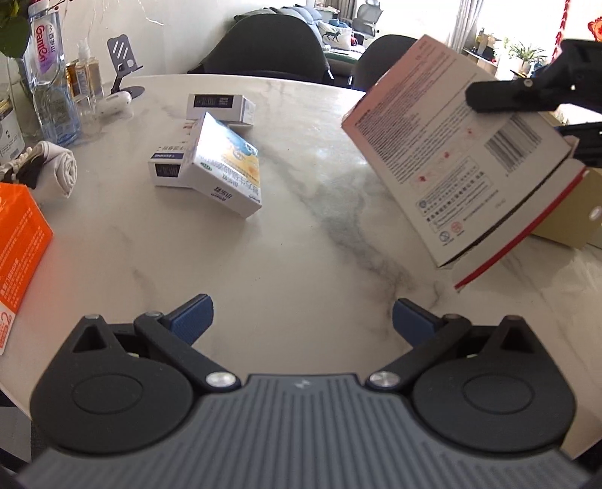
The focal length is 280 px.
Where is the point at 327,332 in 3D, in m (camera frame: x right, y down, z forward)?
(0.016, 0.065, 0.174)

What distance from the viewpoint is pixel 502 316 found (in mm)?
190

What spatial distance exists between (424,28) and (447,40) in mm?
451

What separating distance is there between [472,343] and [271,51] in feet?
3.83

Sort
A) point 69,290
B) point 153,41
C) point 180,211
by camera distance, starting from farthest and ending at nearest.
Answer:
1. point 153,41
2. point 180,211
3. point 69,290

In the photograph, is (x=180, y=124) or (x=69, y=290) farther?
(x=180, y=124)

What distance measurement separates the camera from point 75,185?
9.38 inches

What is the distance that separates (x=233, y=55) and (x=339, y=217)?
1.03 metres

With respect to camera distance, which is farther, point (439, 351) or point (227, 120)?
point (227, 120)

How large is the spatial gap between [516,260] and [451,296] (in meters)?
0.12

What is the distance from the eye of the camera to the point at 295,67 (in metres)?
0.99

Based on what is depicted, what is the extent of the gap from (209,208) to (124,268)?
90mm

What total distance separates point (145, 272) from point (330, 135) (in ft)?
0.89

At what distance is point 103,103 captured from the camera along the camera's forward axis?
0.33 meters

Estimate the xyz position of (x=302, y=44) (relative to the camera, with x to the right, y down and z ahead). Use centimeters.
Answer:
(-0.1, -73.8, 92.4)

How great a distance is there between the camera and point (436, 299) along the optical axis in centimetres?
19.9

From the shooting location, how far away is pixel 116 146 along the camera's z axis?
0.29 m

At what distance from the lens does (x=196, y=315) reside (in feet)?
0.39

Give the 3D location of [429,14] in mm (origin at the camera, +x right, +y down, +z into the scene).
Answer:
(2070, -3555, 3174)

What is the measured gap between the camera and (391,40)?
2.816 feet

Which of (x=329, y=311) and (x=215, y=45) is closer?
(x=329, y=311)

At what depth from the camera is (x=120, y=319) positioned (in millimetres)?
156

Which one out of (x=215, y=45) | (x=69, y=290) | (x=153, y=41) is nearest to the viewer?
(x=69, y=290)
